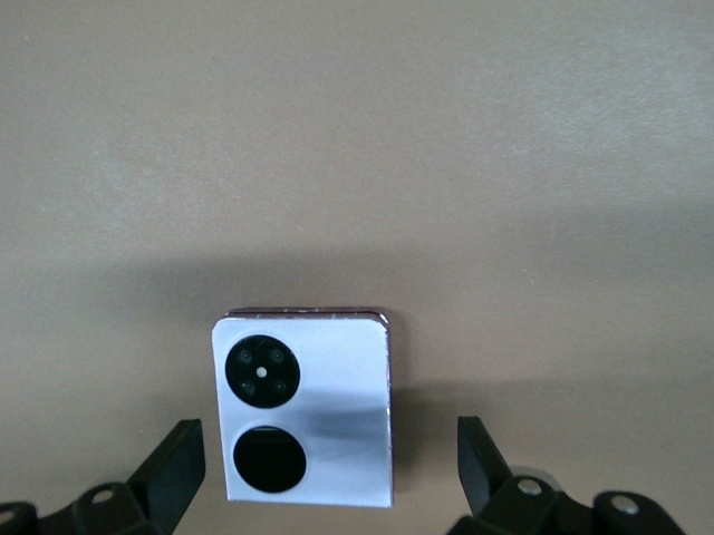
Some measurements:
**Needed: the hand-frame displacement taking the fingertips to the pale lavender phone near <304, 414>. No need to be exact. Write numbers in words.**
left by one centimetre, up by zero centimetres, forward by zero centimetres

